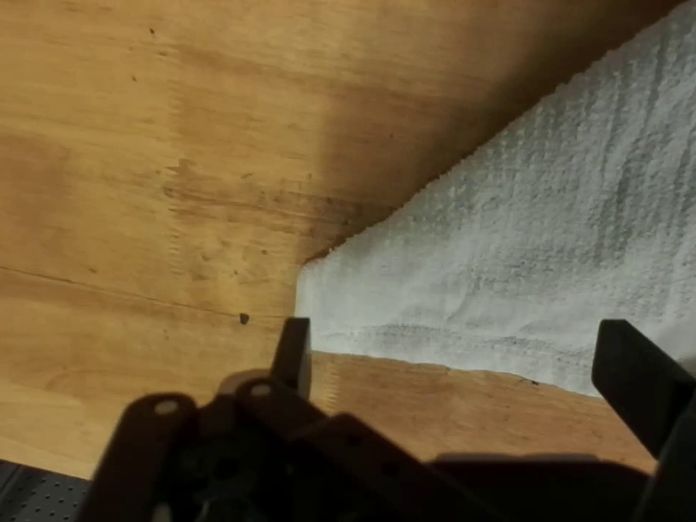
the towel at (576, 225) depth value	20 centimetres
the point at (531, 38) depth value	18 centimetres
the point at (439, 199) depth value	20 centimetres
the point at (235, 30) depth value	19 centimetres
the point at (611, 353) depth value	15 centimetres
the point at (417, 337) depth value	24 centimetres
